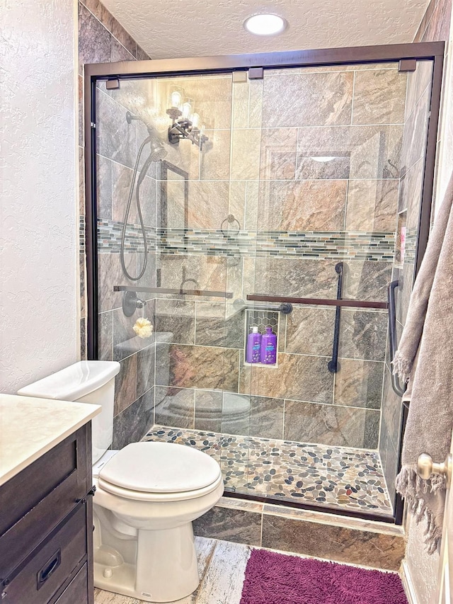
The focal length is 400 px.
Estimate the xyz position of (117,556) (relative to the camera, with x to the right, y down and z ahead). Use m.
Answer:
(-0.45, 1.06, 1.68)

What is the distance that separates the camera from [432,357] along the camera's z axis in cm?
84

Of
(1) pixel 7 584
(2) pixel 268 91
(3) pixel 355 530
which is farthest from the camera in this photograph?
(2) pixel 268 91

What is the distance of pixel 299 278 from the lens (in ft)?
8.32

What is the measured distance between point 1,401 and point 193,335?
131cm

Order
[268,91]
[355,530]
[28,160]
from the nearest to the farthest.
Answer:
[28,160], [355,530], [268,91]

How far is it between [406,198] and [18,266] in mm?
1828

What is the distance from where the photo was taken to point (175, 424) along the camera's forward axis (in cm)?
254

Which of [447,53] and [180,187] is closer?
[447,53]

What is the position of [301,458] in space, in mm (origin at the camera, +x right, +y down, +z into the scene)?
(441, 924, 2391)

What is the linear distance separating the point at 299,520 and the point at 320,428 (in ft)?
2.74

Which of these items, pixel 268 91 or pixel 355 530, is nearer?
pixel 355 530

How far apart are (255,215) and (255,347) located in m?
0.79

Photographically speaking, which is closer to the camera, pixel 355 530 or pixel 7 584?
pixel 7 584

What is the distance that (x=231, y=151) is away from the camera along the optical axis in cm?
216

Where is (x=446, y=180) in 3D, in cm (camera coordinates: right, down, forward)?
(79, -43, 144)

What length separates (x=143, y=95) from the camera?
2.01 m

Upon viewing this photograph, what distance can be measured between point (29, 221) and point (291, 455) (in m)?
1.89

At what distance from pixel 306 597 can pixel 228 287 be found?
1.46m

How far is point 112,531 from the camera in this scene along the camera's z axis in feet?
5.37

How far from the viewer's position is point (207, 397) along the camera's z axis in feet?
8.16

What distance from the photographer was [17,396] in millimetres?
1302

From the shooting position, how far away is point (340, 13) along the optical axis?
189 cm
